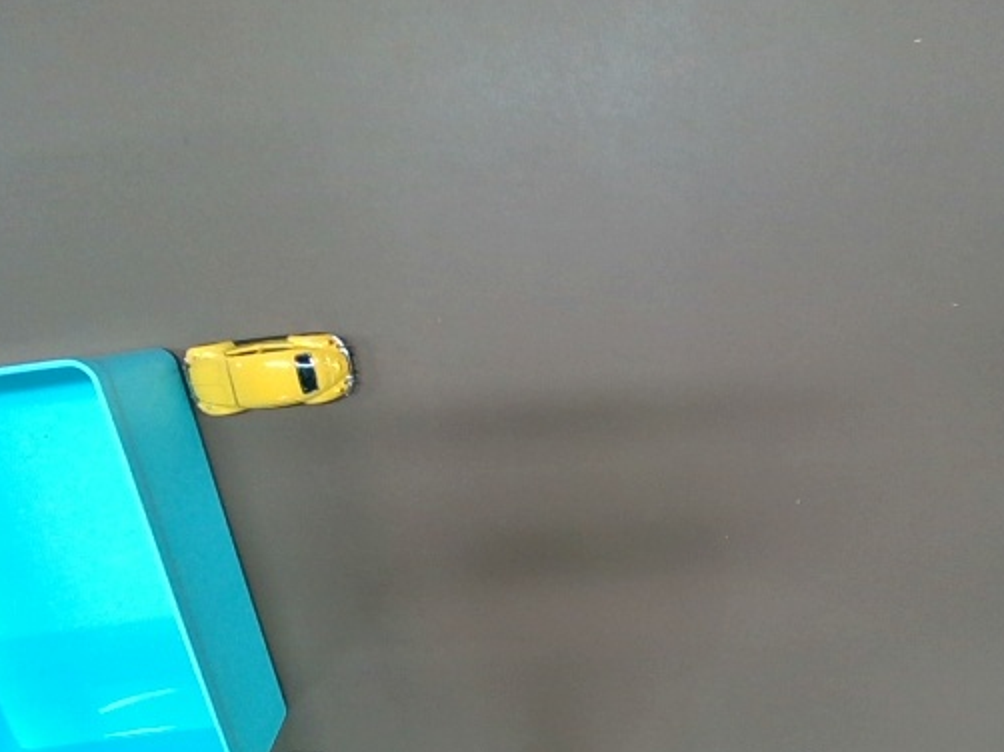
Q: In terms of the image's left and right, which way does the cyan bin seen at (125, 707) go to reach the yellow beetle car?
A: right
Q: Fingers open to 60mm. Is the yellow beetle car narrow enough for them? Return a boolean.
A: true
Q: To get the cyan bin seen at (125, 707) onto the yellow beetle car, is the required image direction down or up?
A: up
